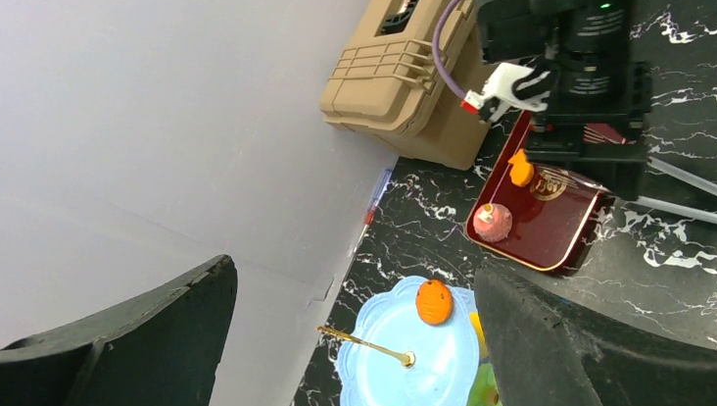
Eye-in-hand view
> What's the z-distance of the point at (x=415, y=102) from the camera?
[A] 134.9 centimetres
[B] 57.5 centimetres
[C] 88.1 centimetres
B
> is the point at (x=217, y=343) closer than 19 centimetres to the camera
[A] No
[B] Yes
B
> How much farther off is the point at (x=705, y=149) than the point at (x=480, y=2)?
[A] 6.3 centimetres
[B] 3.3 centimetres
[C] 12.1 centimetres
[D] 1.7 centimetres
C
